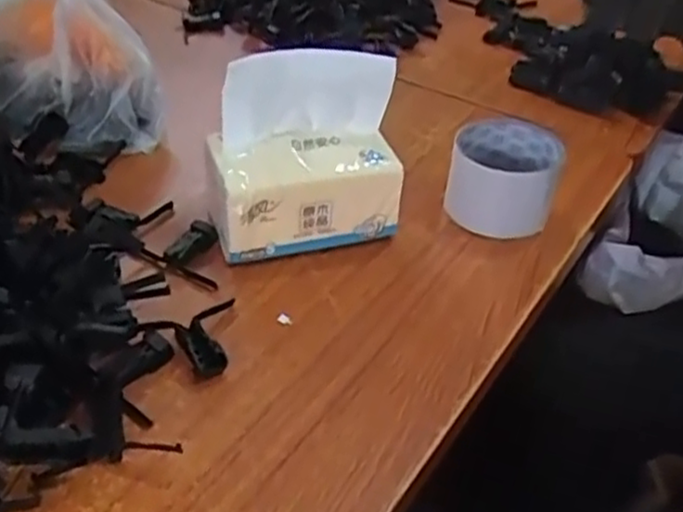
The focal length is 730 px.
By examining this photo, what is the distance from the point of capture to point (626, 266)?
28.86 inches

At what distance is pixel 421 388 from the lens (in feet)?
1.518

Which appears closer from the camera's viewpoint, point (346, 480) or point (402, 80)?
point (346, 480)

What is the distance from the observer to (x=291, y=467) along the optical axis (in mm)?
411

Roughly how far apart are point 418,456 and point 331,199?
19.5cm

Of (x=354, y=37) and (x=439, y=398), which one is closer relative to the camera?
(x=439, y=398)

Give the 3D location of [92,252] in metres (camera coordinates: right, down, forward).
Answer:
(-0.175, -0.002, 0.503)

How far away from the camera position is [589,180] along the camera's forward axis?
0.662 meters

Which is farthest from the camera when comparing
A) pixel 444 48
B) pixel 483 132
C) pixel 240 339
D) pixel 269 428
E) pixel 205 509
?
pixel 444 48

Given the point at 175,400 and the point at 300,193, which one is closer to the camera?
the point at 175,400

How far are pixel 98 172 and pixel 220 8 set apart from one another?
14.06 inches

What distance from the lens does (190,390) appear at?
44.9 cm

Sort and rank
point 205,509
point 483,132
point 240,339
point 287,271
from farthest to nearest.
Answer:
point 483,132, point 287,271, point 240,339, point 205,509

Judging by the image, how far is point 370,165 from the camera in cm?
53.0

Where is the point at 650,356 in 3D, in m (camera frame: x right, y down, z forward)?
(0.294, 0.096, 0.713)

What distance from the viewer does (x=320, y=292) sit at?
52.5 cm

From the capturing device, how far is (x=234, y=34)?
0.848 meters

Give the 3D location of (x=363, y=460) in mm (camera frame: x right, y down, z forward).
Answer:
(12, 116, 416)

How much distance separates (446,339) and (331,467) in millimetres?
128

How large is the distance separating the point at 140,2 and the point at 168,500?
2.351ft

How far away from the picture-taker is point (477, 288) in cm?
53.1

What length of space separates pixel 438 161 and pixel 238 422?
13.11 inches

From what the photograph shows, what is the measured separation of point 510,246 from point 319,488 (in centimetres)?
26.0
